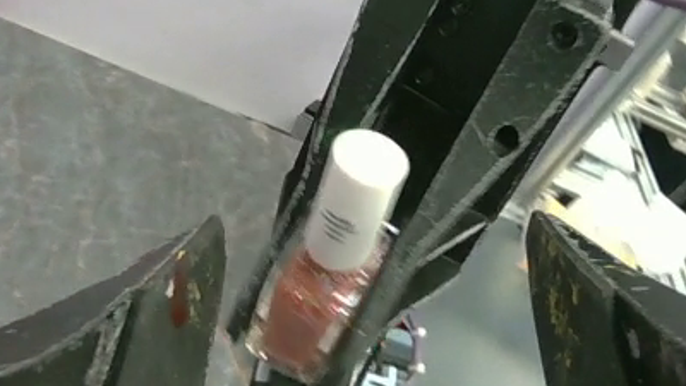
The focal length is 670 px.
How far left/right must the TCP travel to sit in line with the bottle?
Left 1.0 cm

